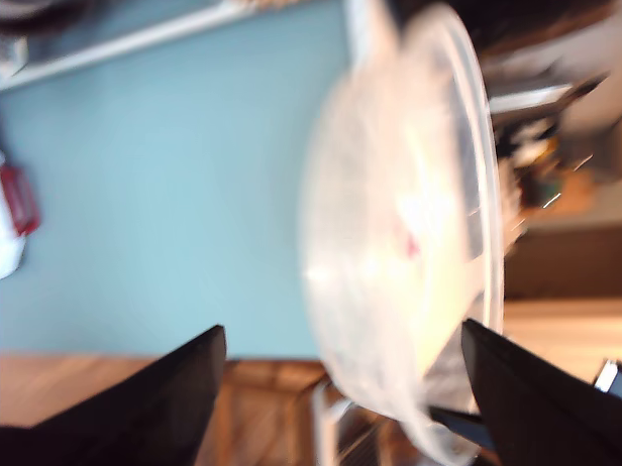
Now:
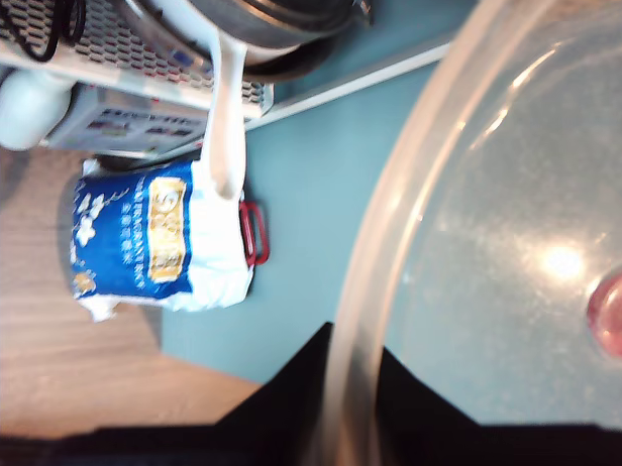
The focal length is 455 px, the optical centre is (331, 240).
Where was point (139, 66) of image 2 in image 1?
out of view
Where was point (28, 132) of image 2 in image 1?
out of view
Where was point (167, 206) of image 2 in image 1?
out of view
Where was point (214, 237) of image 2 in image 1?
out of view
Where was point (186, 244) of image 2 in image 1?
out of view
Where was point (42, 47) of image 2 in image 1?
out of view
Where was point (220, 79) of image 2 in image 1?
out of view
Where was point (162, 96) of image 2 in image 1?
out of view
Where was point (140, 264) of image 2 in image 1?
out of view
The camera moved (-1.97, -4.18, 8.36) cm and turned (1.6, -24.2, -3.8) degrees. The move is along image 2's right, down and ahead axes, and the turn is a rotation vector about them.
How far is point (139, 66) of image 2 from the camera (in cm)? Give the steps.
Same point in image 1: out of view, so can't triangulate
Estimated depth ≈ 46.6 cm
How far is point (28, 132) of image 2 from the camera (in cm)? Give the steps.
Same point in image 1: out of view, so can't triangulate
Estimated depth ≈ 61.5 cm
